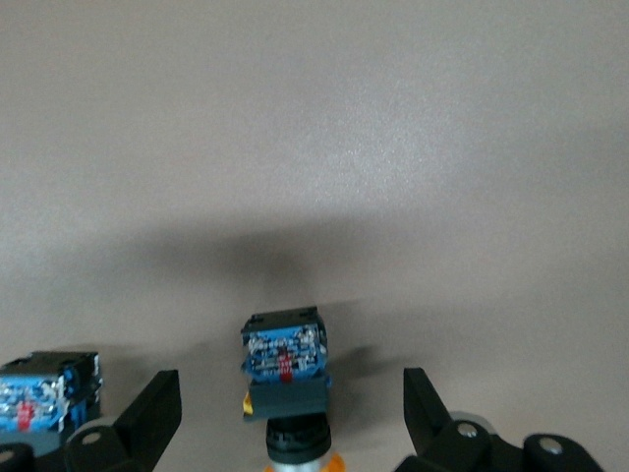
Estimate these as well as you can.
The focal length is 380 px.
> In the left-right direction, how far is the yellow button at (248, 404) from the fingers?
left 20mm
